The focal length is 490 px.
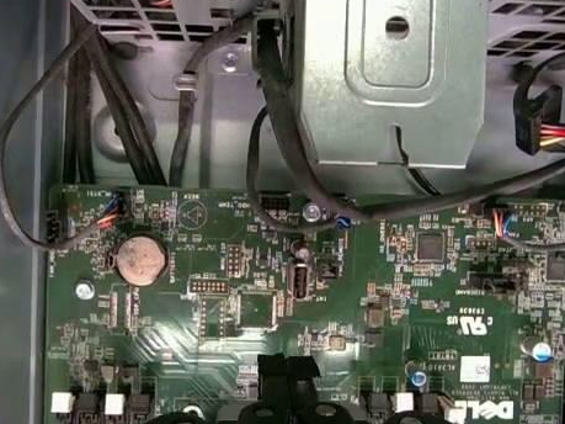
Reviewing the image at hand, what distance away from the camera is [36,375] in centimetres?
19.7

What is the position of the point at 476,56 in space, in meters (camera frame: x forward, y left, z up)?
(0.127, -0.051, 0.041)

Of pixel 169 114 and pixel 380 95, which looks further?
pixel 169 114

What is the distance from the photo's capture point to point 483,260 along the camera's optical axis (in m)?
0.22

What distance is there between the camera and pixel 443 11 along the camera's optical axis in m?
0.12

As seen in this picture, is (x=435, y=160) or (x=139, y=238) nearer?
(x=435, y=160)

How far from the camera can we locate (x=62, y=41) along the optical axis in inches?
7.72

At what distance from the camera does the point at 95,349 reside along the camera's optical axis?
20.4 cm

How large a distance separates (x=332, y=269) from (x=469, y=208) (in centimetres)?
6.6

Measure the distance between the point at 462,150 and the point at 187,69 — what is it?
0.13 meters

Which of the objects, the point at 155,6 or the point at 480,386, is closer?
the point at 155,6

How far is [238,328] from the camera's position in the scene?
0.21 m

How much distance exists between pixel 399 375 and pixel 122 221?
0.14 metres

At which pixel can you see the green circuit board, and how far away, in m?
(219,297), 0.207 m

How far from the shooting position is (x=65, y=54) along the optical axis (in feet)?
0.58

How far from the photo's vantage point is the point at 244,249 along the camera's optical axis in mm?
207

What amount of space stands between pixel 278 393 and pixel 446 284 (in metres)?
0.12

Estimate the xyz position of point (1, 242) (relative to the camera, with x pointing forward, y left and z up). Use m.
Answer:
(0.166, 0.099, -0.011)
